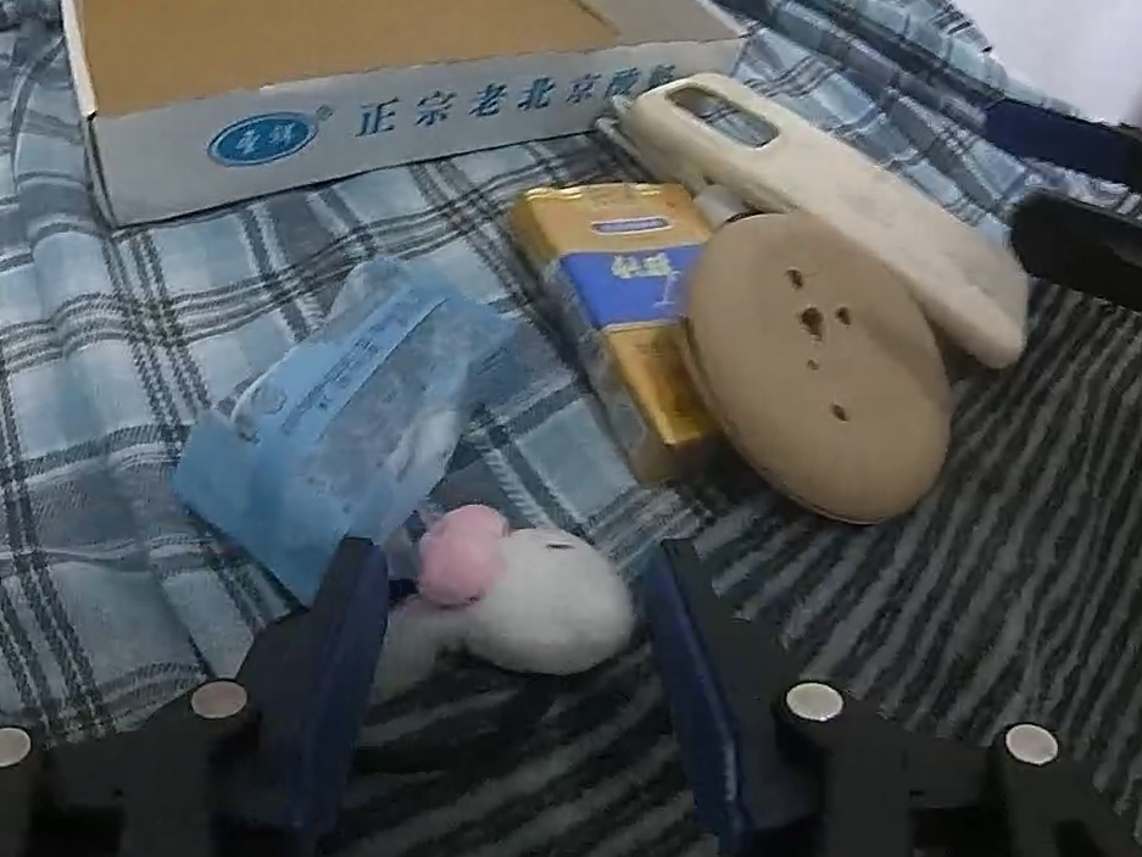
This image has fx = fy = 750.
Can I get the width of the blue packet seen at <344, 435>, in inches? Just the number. 1.4
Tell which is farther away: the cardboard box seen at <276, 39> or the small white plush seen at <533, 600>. cardboard box
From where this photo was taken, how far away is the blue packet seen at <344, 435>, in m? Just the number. 0.131
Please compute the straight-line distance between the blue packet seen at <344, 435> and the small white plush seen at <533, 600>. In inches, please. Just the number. 1.8
